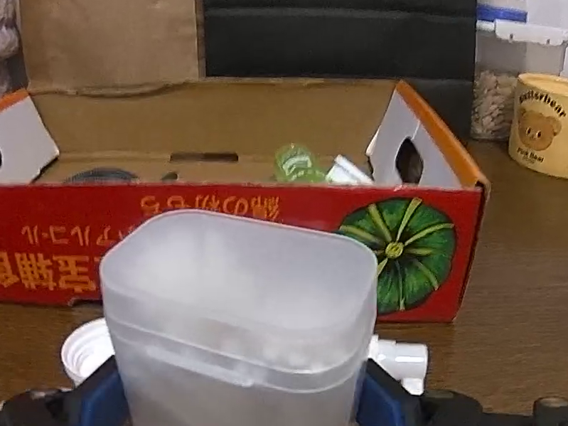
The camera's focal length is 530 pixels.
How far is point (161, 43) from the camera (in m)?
0.50
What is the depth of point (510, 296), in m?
0.26
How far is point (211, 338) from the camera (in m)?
0.10
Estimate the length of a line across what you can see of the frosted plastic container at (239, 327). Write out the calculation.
Actual size ≈ 5.5 cm
Edge pixels: (112, 343), (358, 387)
Size in the image = √((358 - 112)² + (387 - 343)²) = 250 px
